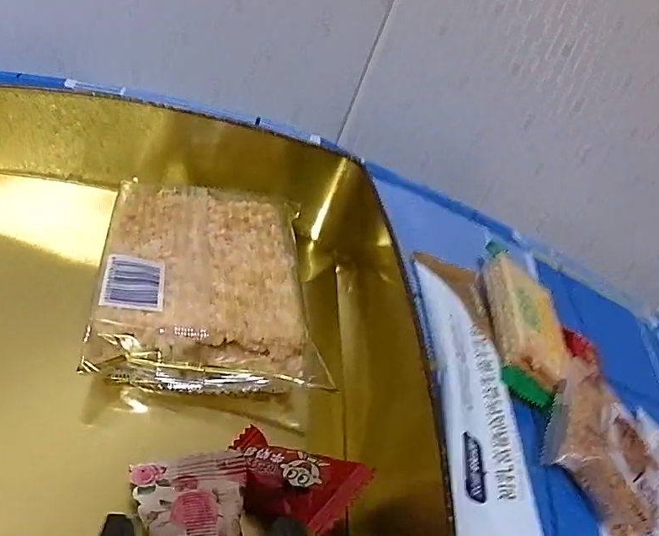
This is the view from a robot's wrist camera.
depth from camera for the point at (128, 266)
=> 16.6 cm
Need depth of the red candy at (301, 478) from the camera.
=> 13.3 cm
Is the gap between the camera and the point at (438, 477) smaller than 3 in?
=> no
